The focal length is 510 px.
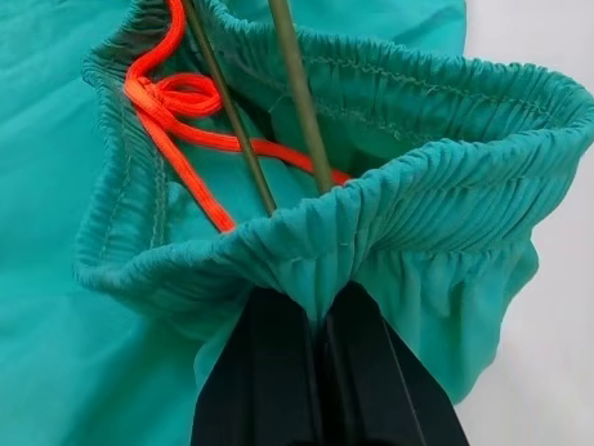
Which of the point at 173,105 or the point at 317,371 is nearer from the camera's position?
the point at 317,371

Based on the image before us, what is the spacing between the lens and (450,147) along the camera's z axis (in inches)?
3.13

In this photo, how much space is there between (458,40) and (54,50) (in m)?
0.166

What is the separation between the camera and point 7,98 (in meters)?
0.179

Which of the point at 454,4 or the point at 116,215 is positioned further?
the point at 454,4

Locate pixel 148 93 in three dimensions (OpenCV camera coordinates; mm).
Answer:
(-40, -35, 137)

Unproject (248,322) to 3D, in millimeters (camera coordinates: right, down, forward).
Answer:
(-7, 14, 71)

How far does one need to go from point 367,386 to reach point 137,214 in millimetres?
75

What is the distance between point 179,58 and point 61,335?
0.085 metres

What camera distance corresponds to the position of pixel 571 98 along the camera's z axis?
99 millimetres

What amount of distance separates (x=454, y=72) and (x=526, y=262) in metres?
0.044

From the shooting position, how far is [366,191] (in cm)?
7.3

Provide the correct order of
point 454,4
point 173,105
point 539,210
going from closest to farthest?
point 539,210, point 173,105, point 454,4

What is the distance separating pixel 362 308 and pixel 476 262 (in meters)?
0.039

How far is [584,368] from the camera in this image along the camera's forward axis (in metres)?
0.207

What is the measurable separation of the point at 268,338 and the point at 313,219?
17mm

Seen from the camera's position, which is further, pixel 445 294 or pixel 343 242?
pixel 445 294

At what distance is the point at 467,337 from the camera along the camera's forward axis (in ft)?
0.371

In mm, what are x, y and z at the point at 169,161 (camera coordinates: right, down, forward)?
(-33, -16, 131)

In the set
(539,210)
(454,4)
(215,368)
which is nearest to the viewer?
(215,368)

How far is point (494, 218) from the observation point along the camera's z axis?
9.3 cm

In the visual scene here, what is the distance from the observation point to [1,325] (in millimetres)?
136

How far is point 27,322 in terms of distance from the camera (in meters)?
0.134
